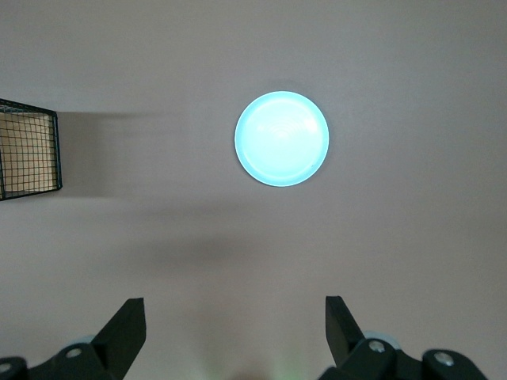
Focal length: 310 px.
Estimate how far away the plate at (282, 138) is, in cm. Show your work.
Physical span ~ 18.8 cm
Edges: (281, 91), (281, 186)
Span in pixels = 186 - 91 = 95 px
Depth = focal length * physical span / span in pixels = 310 * 18.8 / 95 = 61.3 cm
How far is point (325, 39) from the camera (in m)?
0.592
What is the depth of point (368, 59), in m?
0.597
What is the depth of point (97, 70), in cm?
59.8
